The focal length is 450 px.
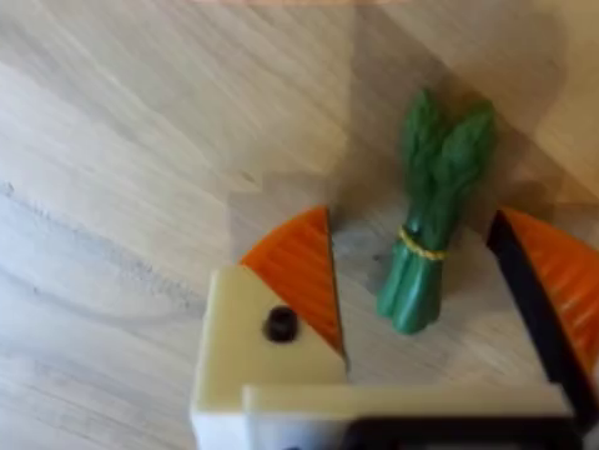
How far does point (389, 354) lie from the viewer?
8.27 inches

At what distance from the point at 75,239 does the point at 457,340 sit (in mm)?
173

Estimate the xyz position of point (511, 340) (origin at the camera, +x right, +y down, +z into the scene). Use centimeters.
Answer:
(9.9, 5.4, 21.2)

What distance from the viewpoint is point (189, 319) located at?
0.20 m

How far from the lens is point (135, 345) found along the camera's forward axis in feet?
0.68

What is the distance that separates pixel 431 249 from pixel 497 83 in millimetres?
66

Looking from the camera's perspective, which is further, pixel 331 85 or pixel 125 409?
pixel 125 409

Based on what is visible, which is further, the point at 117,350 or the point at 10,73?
the point at 117,350

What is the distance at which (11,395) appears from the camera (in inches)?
8.86

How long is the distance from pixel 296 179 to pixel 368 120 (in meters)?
0.03

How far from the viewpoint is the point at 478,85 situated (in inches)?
6.03

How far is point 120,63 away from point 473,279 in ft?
0.51

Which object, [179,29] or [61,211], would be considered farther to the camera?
[61,211]

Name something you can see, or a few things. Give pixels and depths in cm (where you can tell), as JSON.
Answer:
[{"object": "wooden table", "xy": [54, 149], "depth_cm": 16.8}, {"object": "vegetable", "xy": [433, 214]}]

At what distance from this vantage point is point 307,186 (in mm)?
171

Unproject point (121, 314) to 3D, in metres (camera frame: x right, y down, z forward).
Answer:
(-0.078, 0.039, 0.200)

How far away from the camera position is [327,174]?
168 mm

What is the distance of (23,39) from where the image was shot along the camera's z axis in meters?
0.15
